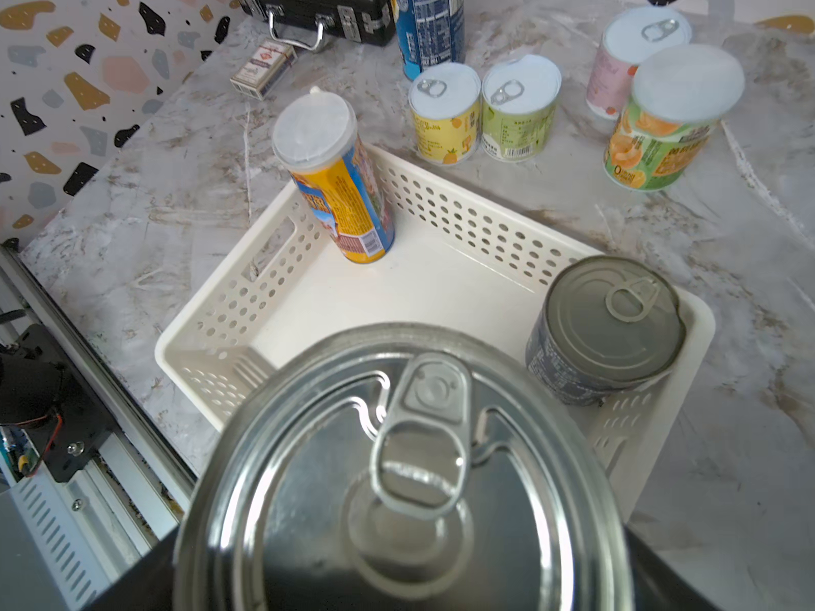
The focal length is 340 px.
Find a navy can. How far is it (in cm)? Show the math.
Position in the image: (427, 20)
Opposite edges: (398, 39), (463, 37)
Size in the image = √((463 - 398)² + (39 - 37)²) = 65 px
Physical size ≈ 7.9 cm
Depth = focal length × physical size / size in the image = 340 × 7.9 / 65 = 41.3 cm
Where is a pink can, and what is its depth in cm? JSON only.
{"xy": [645, 30], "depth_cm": 33.5}
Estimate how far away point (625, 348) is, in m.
0.193
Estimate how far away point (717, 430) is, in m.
0.260
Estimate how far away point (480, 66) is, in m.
0.445
